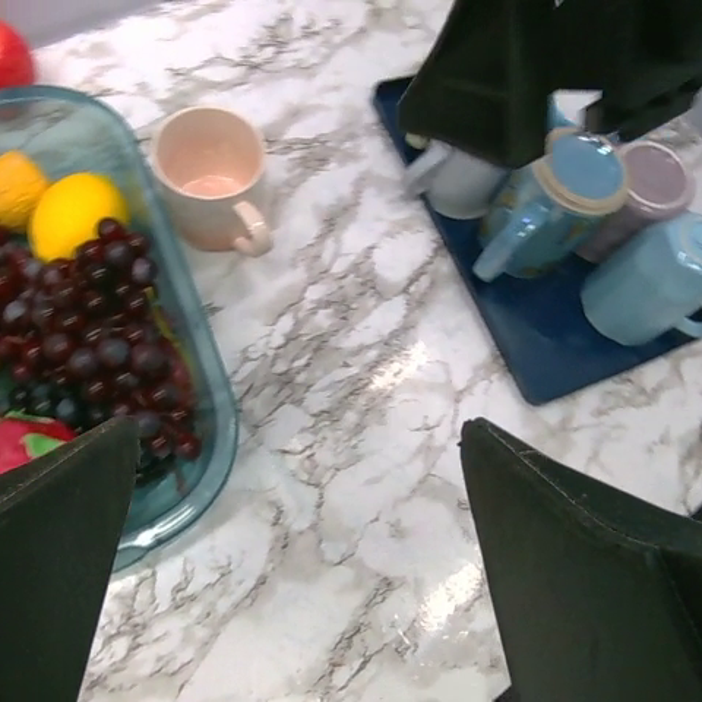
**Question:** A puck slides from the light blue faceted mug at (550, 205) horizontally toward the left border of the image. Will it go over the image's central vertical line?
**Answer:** Yes

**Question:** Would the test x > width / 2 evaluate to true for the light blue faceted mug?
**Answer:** Yes

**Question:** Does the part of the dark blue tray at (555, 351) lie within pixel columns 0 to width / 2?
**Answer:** No

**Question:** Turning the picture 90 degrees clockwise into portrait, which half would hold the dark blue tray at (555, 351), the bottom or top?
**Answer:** Bottom

